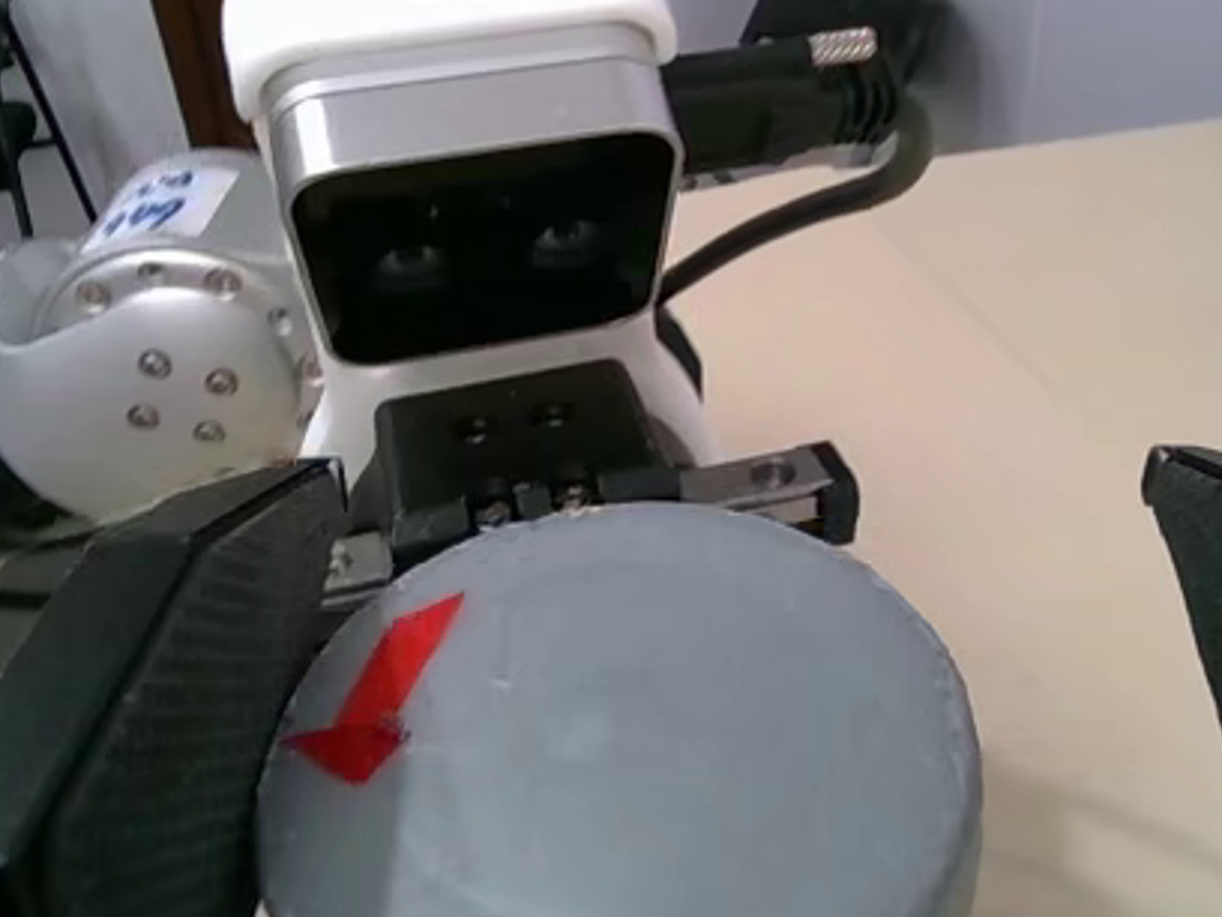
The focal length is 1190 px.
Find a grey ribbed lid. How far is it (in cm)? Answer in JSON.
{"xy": [651, 882], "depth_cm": 6.8}
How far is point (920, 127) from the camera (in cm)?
15.7
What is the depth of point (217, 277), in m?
0.21
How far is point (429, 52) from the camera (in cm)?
12.1
